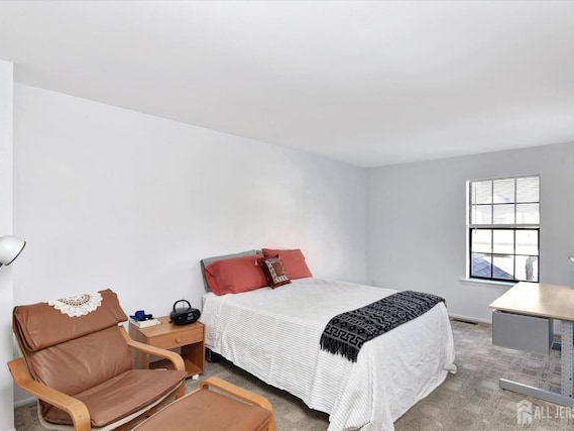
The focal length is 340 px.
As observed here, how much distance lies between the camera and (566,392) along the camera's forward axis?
256 cm

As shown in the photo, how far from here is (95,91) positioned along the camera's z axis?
9.15 ft

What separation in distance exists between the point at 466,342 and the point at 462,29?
137 inches

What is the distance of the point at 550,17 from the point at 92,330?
3.32 m

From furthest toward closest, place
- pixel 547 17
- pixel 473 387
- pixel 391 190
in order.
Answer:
1. pixel 391 190
2. pixel 473 387
3. pixel 547 17

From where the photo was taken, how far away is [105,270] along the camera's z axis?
307 cm

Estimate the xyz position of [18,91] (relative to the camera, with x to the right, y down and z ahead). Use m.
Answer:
(-2.03, -0.94, 2.67)

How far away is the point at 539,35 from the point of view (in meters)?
1.78

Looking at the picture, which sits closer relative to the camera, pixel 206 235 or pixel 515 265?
pixel 206 235

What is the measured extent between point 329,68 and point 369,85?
1.40 feet

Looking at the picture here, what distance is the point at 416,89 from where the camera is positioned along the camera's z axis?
2.56 metres

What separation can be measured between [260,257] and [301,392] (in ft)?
5.66

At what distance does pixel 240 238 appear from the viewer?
4.14 metres

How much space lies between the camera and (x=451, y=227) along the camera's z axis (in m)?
5.09

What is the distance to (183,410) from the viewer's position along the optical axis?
6.21ft

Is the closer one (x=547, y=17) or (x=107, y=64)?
(x=547, y=17)

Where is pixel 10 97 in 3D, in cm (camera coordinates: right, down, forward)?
(-182, -78, 232)

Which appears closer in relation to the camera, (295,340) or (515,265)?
(295,340)

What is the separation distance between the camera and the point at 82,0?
163cm

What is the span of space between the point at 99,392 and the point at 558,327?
4936mm

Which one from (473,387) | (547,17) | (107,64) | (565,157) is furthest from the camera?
(565,157)

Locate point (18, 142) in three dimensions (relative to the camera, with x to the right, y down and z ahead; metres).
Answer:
(-2.03, -0.55, 2.67)

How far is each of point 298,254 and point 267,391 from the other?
1.88m
